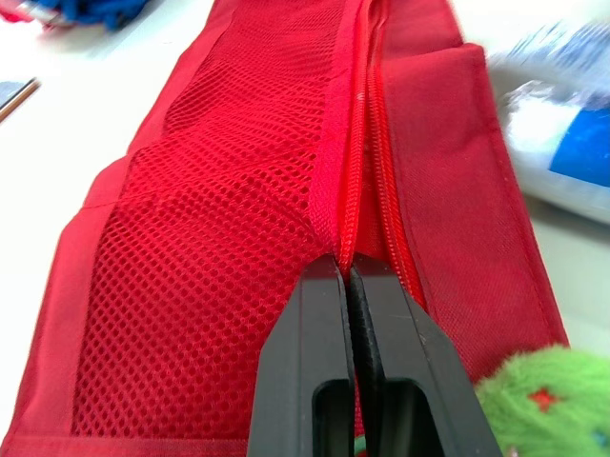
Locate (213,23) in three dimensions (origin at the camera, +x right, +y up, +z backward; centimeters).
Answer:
(-6.2, 13.8, -24.7)

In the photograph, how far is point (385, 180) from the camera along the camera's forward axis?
0.391ft

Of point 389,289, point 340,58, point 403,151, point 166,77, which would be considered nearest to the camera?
point 389,289

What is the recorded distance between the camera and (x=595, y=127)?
4.85 inches

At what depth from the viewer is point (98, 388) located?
4.59 inches

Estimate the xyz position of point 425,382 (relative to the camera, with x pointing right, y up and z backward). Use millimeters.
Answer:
(18, -24, -57)

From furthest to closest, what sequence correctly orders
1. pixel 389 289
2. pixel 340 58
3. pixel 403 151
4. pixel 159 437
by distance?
pixel 340 58 > pixel 403 151 > pixel 159 437 > pixel 389 289

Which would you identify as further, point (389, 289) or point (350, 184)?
point (350, 184)

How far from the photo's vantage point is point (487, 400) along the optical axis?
0.087 meters

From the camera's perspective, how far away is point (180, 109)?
0.186 meters

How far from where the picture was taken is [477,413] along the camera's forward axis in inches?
2.13

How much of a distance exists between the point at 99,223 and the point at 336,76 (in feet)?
0.376

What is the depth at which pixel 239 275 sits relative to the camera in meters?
0.116

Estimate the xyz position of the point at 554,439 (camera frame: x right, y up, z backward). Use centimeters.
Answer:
(5.1, -4.3, -7.6)

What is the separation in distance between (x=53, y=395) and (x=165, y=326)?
4.5cm

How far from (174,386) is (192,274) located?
34 mm

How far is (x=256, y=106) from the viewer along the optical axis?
165 mm

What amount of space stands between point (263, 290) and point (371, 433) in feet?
0.176

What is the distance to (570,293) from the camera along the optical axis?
102 millimetres

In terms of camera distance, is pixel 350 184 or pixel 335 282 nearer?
pixel 335 282

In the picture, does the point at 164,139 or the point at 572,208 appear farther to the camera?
the point at 164,139

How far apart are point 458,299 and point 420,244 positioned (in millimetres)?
19

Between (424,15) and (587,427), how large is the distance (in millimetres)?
174
